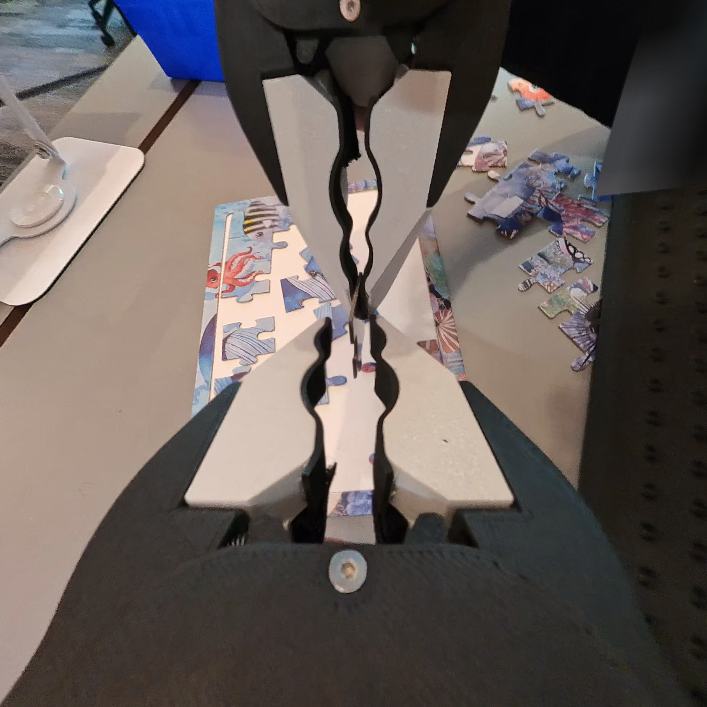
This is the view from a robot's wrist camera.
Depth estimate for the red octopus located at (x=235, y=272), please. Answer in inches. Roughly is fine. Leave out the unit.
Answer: 12
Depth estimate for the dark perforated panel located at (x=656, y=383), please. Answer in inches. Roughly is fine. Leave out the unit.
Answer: 8
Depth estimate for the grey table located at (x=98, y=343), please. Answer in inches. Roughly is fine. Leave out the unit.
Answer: 11
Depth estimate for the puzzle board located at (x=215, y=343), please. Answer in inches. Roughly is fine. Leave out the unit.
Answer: 11
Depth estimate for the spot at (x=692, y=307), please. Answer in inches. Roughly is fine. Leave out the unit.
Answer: 8
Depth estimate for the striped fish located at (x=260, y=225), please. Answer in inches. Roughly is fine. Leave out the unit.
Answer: 12
